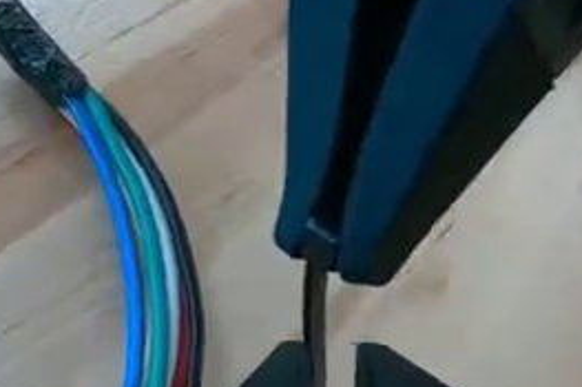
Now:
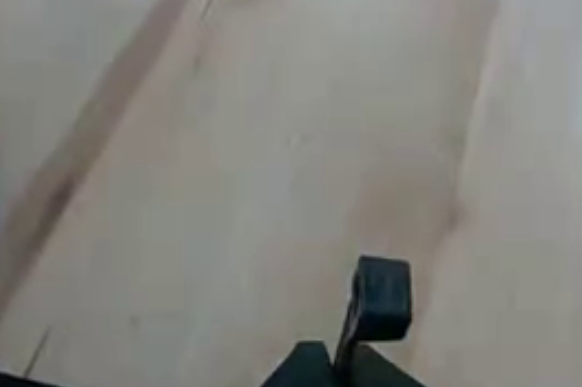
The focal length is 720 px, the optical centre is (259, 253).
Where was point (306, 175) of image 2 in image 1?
out of view
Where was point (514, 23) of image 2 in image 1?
out of view
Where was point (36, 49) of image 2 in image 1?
[248, 303]
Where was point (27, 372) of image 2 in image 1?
out of view
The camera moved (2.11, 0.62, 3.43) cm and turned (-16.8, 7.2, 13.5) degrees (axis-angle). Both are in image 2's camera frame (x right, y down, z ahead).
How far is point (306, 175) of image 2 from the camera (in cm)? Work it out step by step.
In image 1: out of view, so can't triangulate
Depth by eye ≈ 18.8 cm
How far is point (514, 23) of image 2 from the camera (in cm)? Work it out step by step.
In image 1: out of view, so can't triangulate
Depth by eye ≈ 23.9 cm
